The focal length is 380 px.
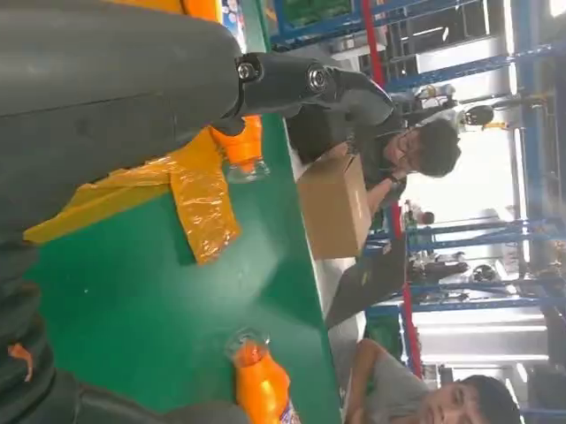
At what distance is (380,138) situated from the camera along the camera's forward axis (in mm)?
1427

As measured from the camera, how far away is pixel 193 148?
1.623ft

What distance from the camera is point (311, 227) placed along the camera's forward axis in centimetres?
91.1

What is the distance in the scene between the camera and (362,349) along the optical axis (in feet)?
4.050

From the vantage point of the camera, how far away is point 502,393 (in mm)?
823
